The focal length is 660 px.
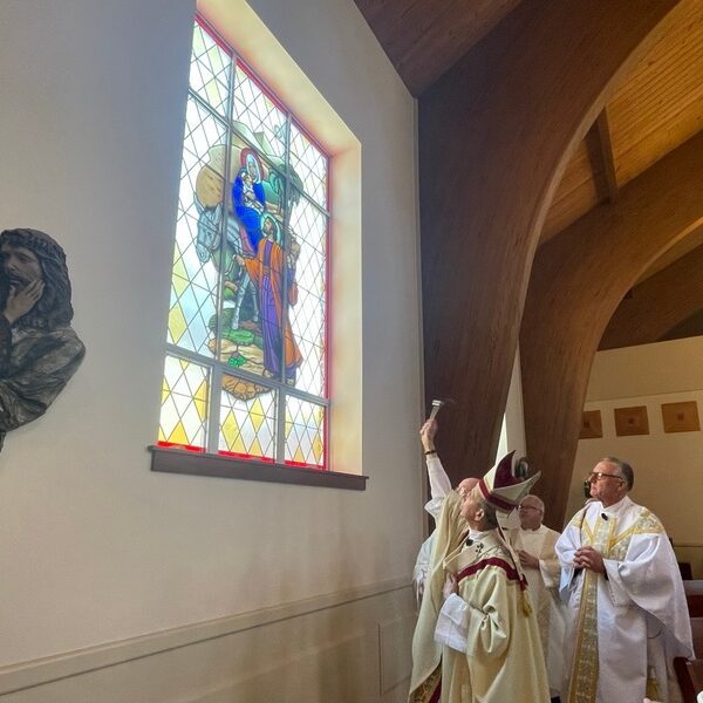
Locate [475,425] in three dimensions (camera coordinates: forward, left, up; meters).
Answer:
(5.13, -0.97, -0.58)

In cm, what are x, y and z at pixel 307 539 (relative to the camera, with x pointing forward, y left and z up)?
(332, 22, -95)

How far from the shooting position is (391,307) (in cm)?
483

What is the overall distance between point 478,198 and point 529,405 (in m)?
3.87

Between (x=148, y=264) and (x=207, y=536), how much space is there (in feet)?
3.57

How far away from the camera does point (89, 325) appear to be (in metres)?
2.18

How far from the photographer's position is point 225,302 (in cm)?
323

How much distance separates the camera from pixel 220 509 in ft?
8.87

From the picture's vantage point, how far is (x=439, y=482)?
3760 millimetres

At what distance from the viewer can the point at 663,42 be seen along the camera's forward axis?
643cm

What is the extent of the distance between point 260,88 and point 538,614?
3.71 meters

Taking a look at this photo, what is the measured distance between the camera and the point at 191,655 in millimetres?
2438

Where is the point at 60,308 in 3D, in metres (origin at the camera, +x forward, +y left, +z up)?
(1.98, 0.88, 0.13)

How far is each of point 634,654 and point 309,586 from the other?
181cm

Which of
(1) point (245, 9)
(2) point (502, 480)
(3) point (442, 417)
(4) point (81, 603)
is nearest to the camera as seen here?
(4) point (81, 603)

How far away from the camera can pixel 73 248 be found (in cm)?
215

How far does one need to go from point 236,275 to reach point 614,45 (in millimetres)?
3821

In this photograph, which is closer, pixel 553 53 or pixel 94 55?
pixel 94 55

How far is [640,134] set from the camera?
301 inches

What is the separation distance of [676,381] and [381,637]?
895 centimetres

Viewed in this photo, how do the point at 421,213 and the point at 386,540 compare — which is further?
the point at 421,213

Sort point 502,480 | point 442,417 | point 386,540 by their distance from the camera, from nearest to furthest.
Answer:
point 502,480
point 386,540
point 442,417

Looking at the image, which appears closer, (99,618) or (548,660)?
(99,618)
